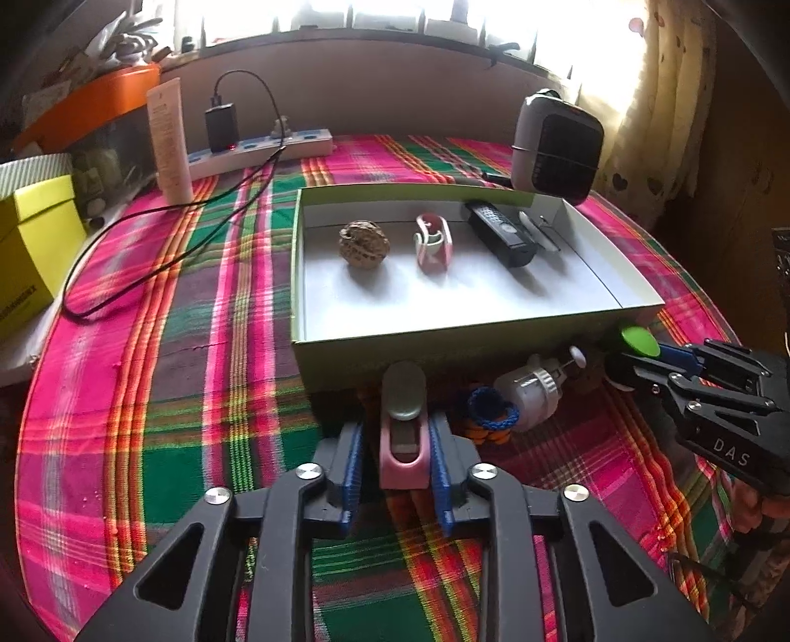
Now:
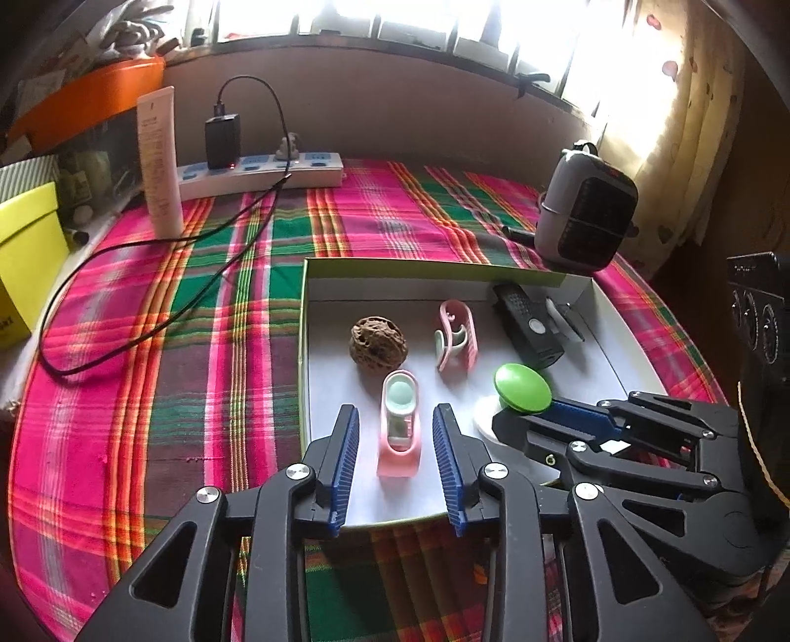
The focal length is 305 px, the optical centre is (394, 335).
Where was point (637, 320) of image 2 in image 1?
[622, 244]
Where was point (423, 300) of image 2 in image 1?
[406, 222]
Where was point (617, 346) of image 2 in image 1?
[596, 255]
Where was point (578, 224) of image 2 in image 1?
[548, 158]
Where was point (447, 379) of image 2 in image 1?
[427, 271]
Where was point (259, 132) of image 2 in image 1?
[253, 120]
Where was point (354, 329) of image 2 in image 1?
[342, 231]
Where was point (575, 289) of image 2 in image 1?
[550, 210]
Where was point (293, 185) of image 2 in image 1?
[288, 157]
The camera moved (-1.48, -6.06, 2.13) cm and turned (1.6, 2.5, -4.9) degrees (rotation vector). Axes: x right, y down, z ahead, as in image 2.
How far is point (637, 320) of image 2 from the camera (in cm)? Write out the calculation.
Same point in image 1: (622, 244)
Lens distortion: too large to triangulate
Depth ≈ 27.8 cm
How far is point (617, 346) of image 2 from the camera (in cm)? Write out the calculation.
Same point in image 1: (596, 255)
Lens distortion: too large to triangulate
Depth ≈ 20.5 cm
